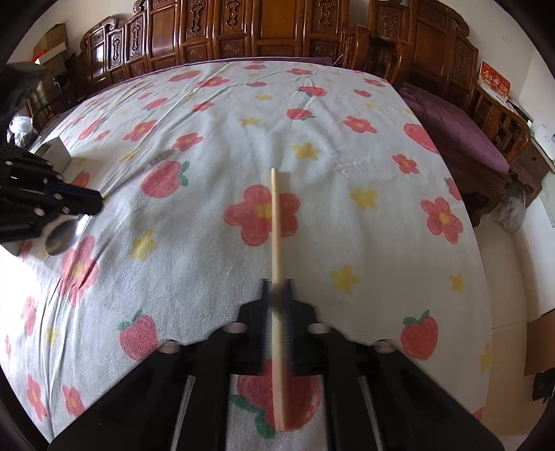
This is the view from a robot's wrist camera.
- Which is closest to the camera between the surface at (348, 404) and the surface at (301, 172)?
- The surface at (348, 404)
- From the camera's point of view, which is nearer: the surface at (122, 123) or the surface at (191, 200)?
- The surface at (191, 200)
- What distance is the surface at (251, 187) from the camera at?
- 171 millimeters
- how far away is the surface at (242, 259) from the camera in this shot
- 139 millimeters
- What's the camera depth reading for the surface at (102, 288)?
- 123 millimeters
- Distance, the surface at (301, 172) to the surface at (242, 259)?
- 93 millimeters
